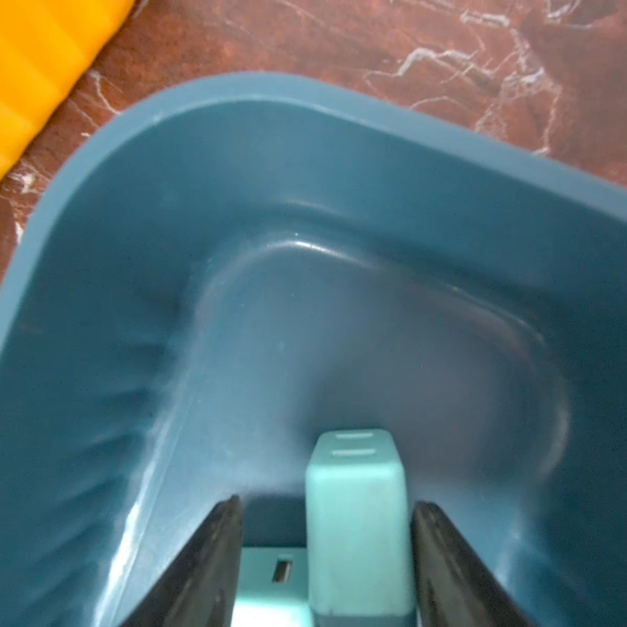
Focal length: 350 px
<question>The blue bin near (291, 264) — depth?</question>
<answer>Its depth is about 130 mm.</answer>
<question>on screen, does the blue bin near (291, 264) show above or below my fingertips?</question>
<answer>In the photo, the blue bin near (291, 264) is above the fingertips.</answer>
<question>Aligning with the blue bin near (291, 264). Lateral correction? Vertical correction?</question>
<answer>13 mm to the left and 45 mm up should do it.</answer>
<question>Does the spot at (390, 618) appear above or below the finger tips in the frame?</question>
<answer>In the frame, the spot at (390, 618) is below the finger tips.</answer>
